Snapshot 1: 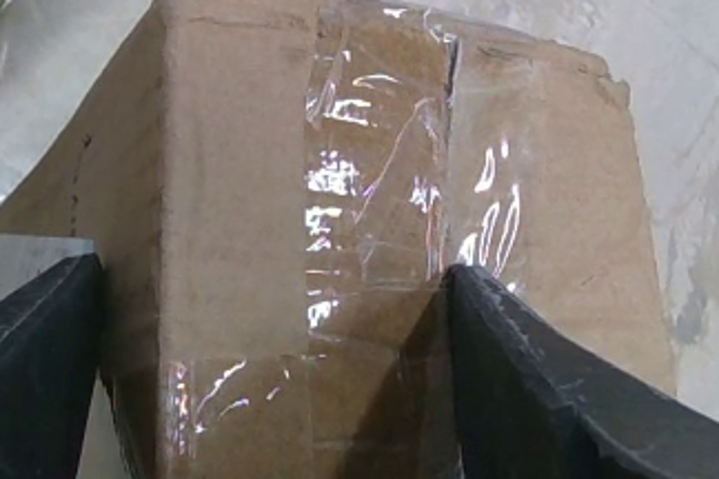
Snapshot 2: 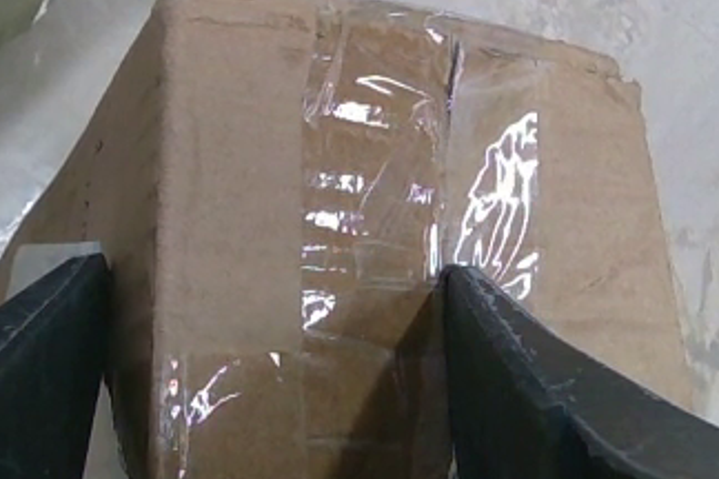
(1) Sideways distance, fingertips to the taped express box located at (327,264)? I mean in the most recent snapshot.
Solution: The lateral shift required before the jaws line up with the taped express box located at (327,264) is 0.9 cm right.
